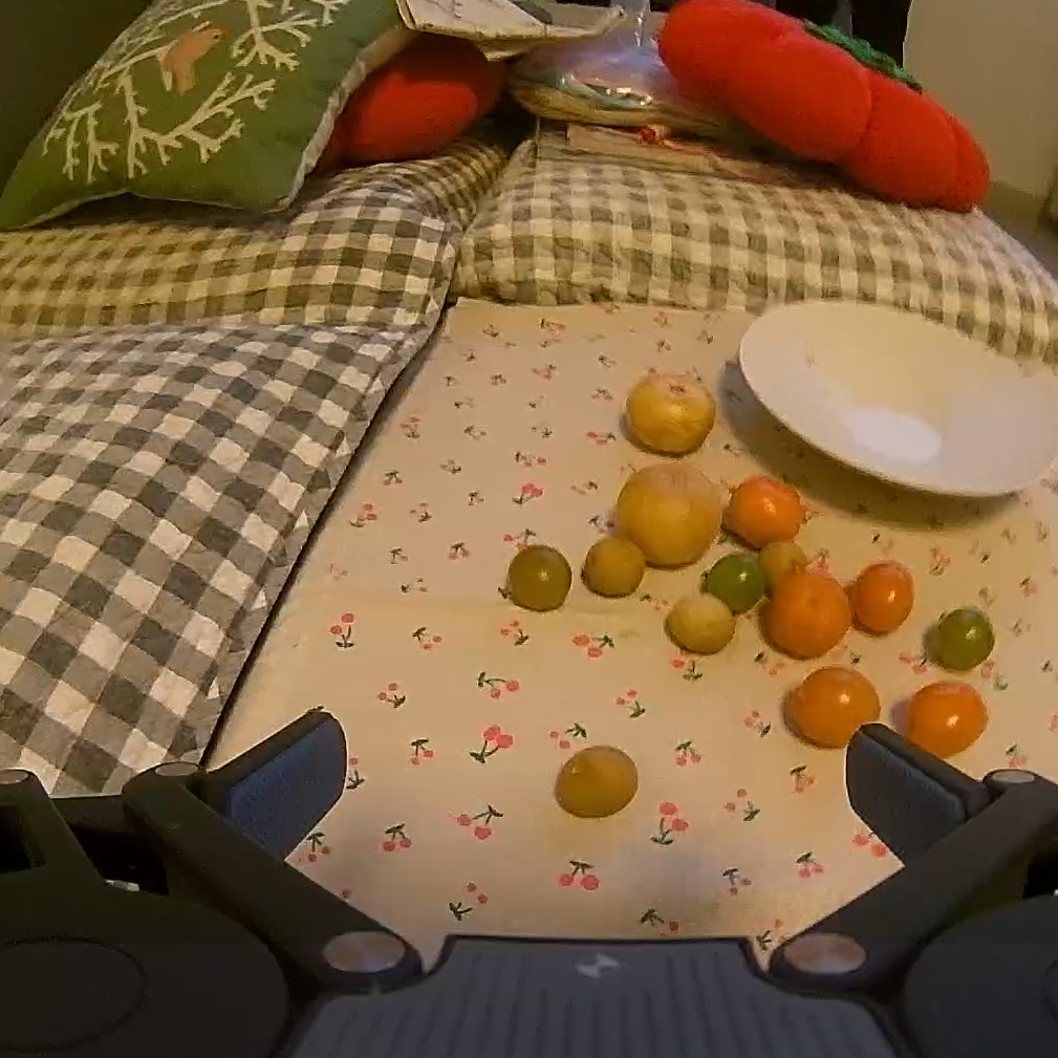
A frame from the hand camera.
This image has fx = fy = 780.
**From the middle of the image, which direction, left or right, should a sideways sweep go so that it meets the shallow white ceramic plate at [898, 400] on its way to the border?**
right

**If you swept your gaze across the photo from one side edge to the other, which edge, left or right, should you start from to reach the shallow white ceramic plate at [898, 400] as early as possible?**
right

